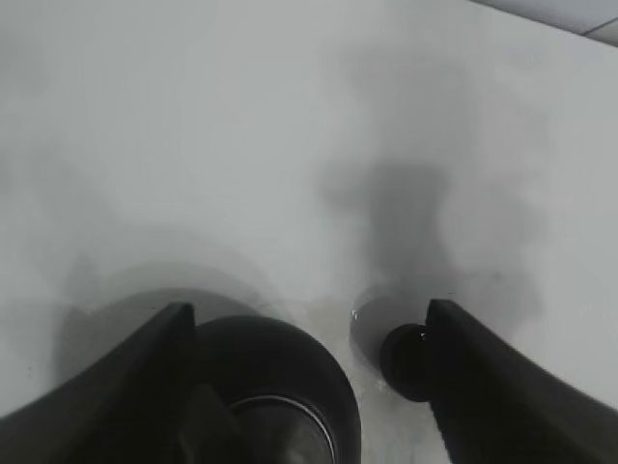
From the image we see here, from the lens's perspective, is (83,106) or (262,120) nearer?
(83,106)

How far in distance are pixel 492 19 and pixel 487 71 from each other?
5.0 centimetres

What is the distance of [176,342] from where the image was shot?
0.103m

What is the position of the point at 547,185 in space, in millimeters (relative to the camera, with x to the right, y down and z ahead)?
(220, -24, 440)

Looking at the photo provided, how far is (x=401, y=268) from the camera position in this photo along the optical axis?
0.386 meters

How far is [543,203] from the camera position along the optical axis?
1.430 feet

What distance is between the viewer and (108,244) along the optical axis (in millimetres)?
322

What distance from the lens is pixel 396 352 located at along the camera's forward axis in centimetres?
35.6

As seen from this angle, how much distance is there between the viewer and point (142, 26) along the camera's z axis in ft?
1.129

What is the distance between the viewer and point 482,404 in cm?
8.7

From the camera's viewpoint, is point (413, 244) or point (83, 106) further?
point (413, 244)

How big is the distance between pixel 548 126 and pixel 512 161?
5.7 centimetres

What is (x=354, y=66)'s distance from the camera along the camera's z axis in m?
0.393

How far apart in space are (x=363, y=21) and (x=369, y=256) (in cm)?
19.5

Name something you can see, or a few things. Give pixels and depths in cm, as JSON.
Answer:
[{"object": "kettle", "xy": [281, 388], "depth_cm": 25.6}, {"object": "cup", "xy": [406, 362], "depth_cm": 35.6}]

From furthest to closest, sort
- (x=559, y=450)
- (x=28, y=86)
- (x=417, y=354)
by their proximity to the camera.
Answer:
(x=417, y=354) > (x=28, y=86) > (x=559, y=450)

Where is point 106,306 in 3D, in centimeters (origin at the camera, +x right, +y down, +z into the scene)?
(-13.3, 6.4, 31.8)

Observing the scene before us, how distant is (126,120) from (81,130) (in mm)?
30
